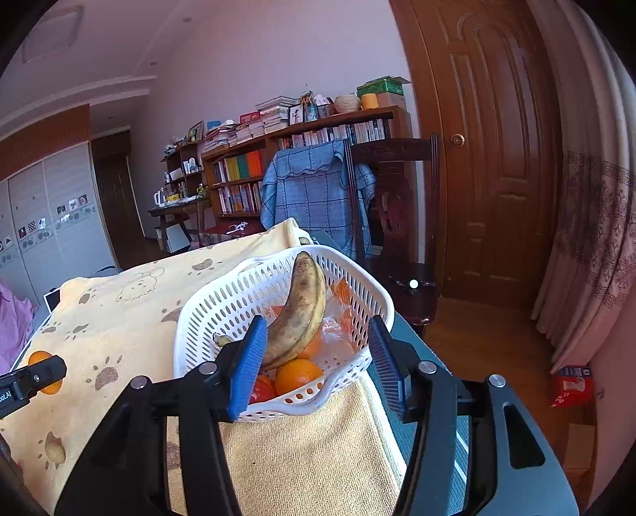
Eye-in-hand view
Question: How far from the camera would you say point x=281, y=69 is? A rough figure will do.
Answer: 133cm

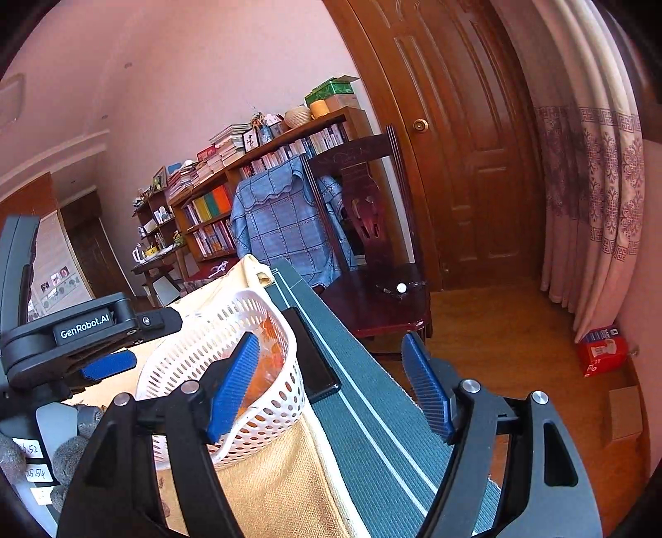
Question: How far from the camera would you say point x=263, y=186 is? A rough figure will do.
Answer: 113cm

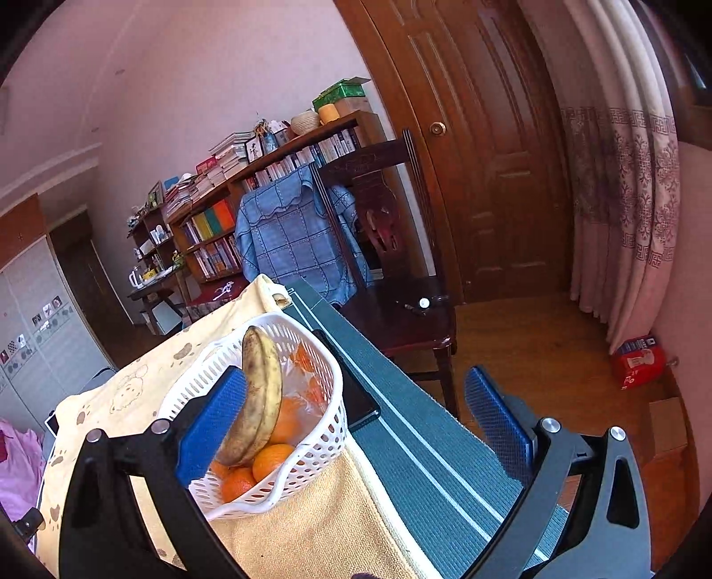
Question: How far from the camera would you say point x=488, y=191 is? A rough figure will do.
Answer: 112cm

